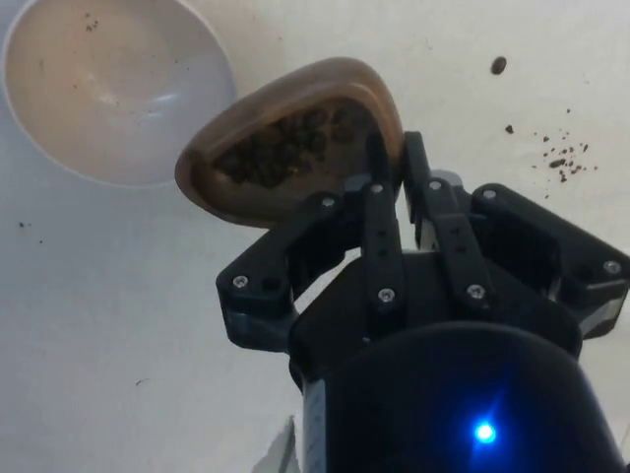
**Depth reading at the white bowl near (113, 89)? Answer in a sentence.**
It's roughly 0.366 metres from the lens.

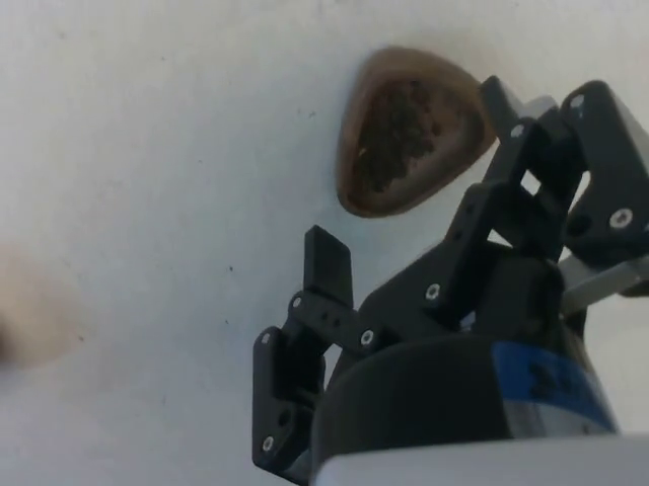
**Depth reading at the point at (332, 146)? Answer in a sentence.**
It's roughly 0.336 metres from the lens.

